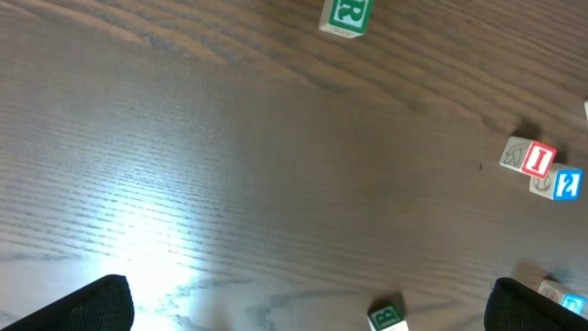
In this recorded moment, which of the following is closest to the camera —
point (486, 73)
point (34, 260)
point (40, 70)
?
point (40, 70)

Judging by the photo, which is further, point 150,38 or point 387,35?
point 387,35

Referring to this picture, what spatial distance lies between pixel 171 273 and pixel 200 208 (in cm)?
6.4

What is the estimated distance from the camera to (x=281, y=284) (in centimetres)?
35.6

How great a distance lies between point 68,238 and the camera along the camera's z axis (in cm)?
31.3

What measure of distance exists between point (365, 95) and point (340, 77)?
0.089 feet

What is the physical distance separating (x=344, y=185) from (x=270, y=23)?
0.498 feet

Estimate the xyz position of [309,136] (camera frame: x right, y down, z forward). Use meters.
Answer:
(0.013, -0.025, 0.329)

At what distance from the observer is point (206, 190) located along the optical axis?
1.062ft

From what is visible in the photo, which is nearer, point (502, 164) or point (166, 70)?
point (166, 70)

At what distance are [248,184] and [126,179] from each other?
9.8 centimetres

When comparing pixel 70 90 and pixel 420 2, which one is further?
pixel 420 2

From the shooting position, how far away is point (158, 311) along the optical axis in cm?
34.1

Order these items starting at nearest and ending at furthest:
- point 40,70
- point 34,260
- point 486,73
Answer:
point 40,70
point 34,260
point 486,73

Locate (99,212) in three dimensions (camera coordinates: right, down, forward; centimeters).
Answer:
(-15.8, 3.8, 31.3)

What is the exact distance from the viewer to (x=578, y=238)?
0.41 metres

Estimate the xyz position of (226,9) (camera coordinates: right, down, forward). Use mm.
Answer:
(-52, -121, 295)

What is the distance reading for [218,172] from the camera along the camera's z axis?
12.69 inches

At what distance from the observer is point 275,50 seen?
1.011 ft

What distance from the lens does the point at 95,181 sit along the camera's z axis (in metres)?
0.31

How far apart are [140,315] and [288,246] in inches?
5.63

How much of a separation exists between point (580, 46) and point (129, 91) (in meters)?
0.41

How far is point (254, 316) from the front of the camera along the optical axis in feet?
1.18
